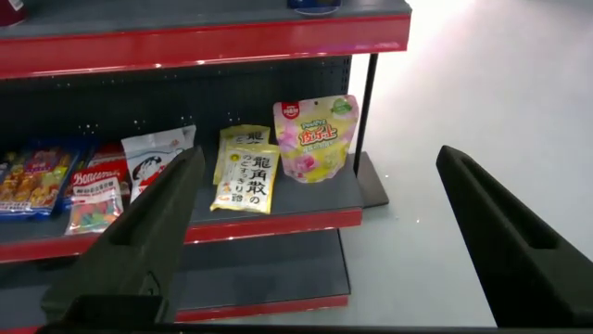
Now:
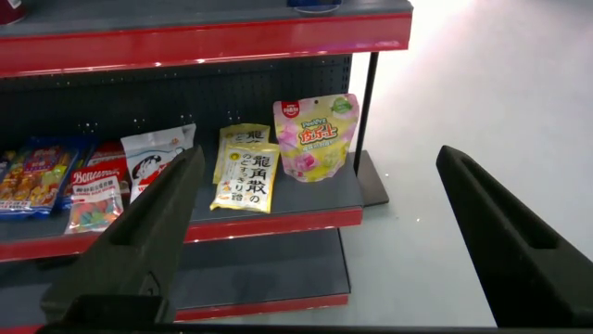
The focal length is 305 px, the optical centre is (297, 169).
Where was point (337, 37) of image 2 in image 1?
[337, 38]
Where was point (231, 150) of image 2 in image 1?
[231, 151]
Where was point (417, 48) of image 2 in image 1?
[416, 50]
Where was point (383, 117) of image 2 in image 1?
[382, 118]
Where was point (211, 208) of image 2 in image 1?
[211, 209]
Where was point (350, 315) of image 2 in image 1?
[350, 316]
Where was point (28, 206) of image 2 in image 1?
[28, 207]
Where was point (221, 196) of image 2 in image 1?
[222, 197]
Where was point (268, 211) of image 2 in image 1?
[267, 211]
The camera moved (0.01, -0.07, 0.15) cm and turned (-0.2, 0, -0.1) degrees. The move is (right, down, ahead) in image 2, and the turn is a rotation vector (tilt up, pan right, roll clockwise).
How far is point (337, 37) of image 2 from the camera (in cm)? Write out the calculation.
Same point in image 1: (337, 38)
Lens distortion: small
Corrected for the turn = (337, 38) rotated by (0.2, 0, 0.1) degrees = (337, 37)
Parallax in x = 337 − 337 = 0 px, too small to triangulate
Depth ≈ 34.3 cm
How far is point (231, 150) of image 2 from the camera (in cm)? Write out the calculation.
Same point in image 1: (231, 151)
Lens distortion: small
Corrected for the turn = (231, 151) rotated by (0.2, 0, 0.1) degrees = (231, 150)
Parallax in x = 231 − 231 = 0 px, too small to triangulate
Depth ≈ 74.6 cm
